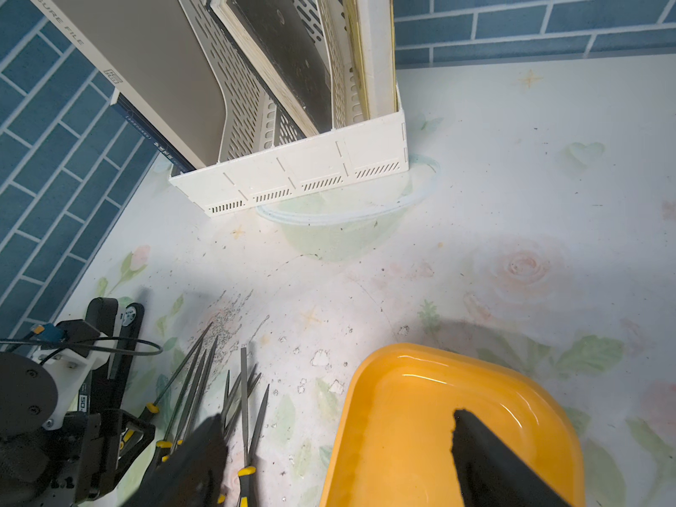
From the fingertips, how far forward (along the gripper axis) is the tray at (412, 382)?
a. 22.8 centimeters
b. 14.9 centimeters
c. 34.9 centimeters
b.
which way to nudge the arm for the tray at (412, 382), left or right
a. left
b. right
b.
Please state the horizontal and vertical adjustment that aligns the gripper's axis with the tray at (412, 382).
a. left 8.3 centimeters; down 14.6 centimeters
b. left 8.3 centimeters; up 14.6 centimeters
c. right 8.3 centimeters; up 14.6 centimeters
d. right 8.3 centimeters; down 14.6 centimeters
d.
